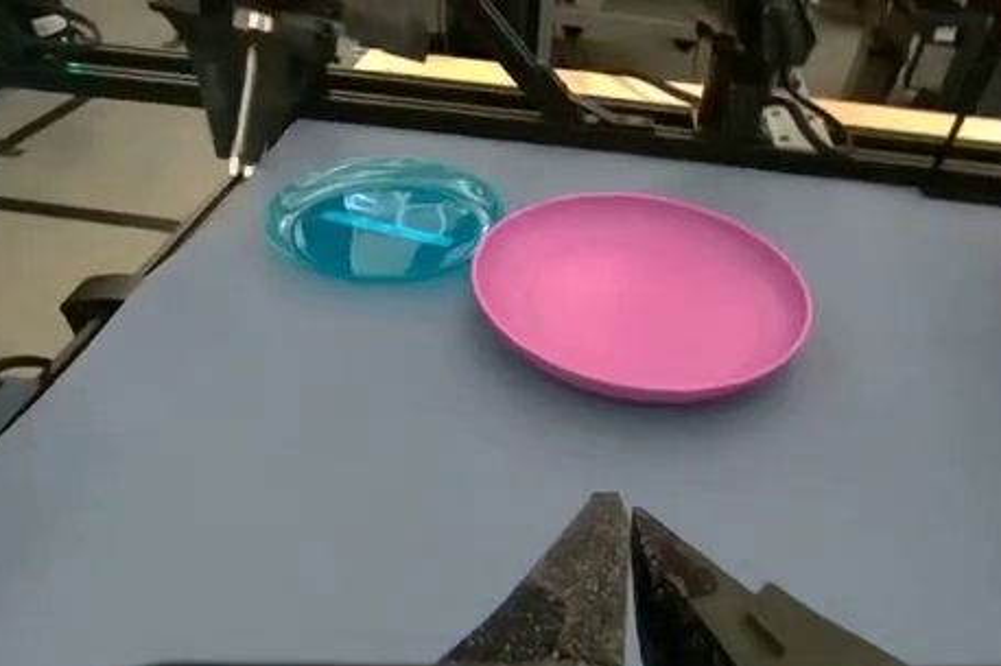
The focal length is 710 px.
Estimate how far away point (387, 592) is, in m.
0.28
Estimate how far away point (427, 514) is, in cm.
30.3
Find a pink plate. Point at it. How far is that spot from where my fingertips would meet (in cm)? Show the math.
Where the fingertips would meet: pixel (616, 520), depth ≈ 10.9 cm
Pink plate: pixel (643, 295), depth ≈ 42.8 cm
Ahead = object depth - fingertip depth = 42.8 - 10.9 = 31.9 cm
Right of the fingertips ≈ 4.7 cm
Down from the fingertips ≈ -8.1 cm
Straight-line distance = sqrt(ahead^2 + right^2 + down^2) = sqrt(31.9^2 + 4.7^2 + (-8.1)^2) = 33.2 cm
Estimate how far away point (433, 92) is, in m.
0.60
